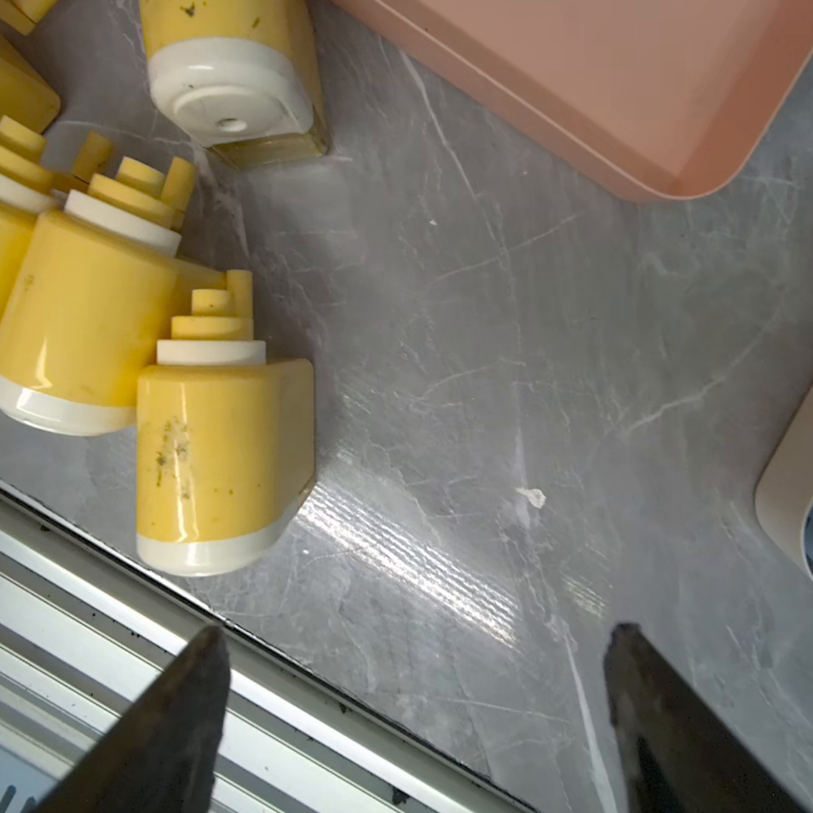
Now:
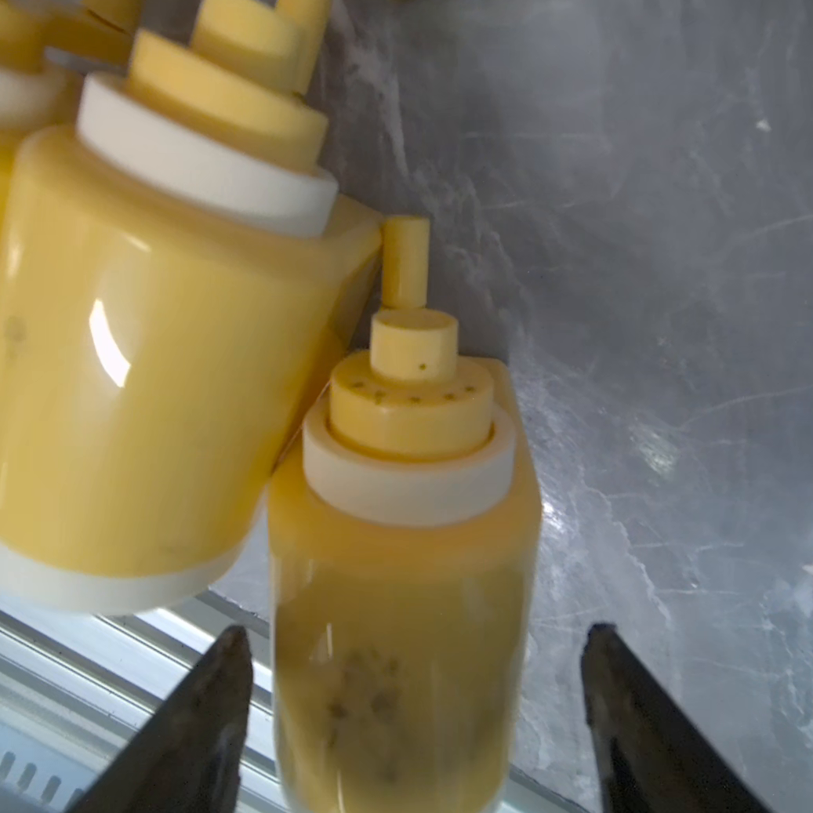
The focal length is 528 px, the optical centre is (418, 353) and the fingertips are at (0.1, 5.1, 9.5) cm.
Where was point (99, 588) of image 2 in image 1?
[51, 405]
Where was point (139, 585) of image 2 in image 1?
[71, 408]
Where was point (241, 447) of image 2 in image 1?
[130, 354]
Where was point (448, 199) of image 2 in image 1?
[271, 268]
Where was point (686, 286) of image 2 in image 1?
[409, 309]
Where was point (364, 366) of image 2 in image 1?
[189, 310]
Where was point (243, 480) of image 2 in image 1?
[129, 372]
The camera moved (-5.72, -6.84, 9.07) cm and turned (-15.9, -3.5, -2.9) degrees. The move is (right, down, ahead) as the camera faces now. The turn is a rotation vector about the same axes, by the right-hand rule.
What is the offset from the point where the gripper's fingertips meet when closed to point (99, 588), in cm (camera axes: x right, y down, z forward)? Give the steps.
In image 1: (51, 405)
Lens distortion: small
With the camera's turn undone = (51, 405) rotated by (15.9, 3.5, 2.9) degrees = (93, 241)
Disparity in y = 241 - 588 = -347 px
Pixels from centre = 241 - 353 = -112 px
Depth = (focal length * move down - pixels from centre * move ahead) / disparity = (528 * (-6.84) - (-112) * 9.07) / (-347) = (-3611.52 - (-1015.84)) / (-347) = -2595.68 / (-347) = 7.5 cm
Right of the camera ≈ -4.5 cm
Down from the camera ≈ 3.1 cm
Offset = (right, down, depth) - fingertips = (-4.5, 3.1, 7.5) - (0.1, 5.1, 9.5) = (-4.6, -2.0, -2.0) cm
Between the fingers? no
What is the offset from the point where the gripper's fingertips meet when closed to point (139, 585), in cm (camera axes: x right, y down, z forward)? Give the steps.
In image 1: (71, 408)
Lens distortion: small
With the camera's turn undone = (71, 408) rotated by (15.9, 3.5, 2.9) degrees = (112, 244)
Disparity in y = 244 - 585 = -341 px
Pixels from centre = 244 - 353 = -109 px
Depth = (focal length * move down - pixels from centre * move ahead) / disparity = (528 * (-6.84) - (-109) * 9.07) / (-341) = (-3611.52 - (-988.63)) / (-341) = -2622.89 / (-341) = 7.7 cm
Right of the camera ≈ -4.1 cm
Down from the camera ≈ 3.1 cm
Offset = (right, down, depth) - fingertips = (-4.1, 3.1, 7.7) - (0.1, 5.1, 9.5) = (-4.2, -2.0, -1.8) cm
Between the fingers? no
